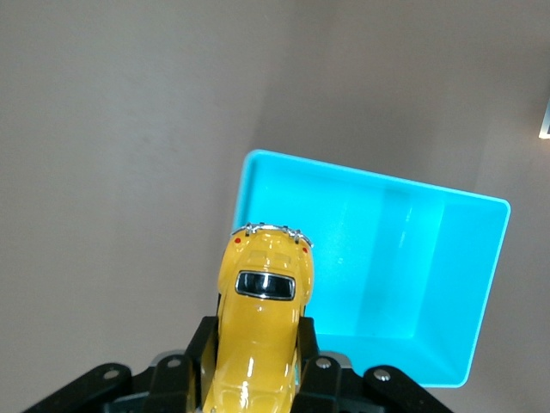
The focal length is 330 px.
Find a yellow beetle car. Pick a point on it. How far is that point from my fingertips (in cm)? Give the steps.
Where the fingertips would meet: pixel (256, 336), depth ~ 16.4 cm
Yellow beetle car: pixel (266, 271), depth ~ 14.9 cm
Ahead = object depth - fingertip depth = 14.9 - 16.4 = -1.5 cm
Right of the fingertips ~ 0.5 cm
Down from the fingertips ~ -3.5 cm
Distance = sqrt(ahead**2 + right**2 + down**2) = sqrt((-1.5)**2 + 0.5**2 + (-3.5)**2) = 3.8 cm
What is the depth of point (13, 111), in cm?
35.3
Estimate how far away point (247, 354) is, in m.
0.14
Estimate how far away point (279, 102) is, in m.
0.41
